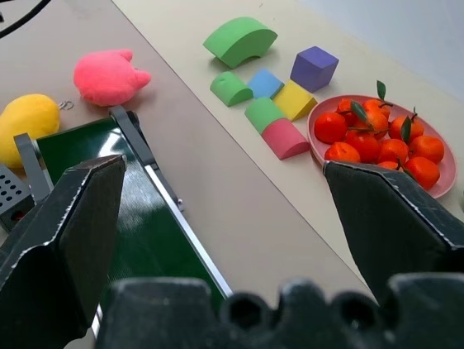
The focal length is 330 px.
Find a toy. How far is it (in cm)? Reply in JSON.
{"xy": [108, 80], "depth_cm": 44.2}
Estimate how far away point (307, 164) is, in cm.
43.1
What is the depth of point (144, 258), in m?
0.27
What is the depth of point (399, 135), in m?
0.44
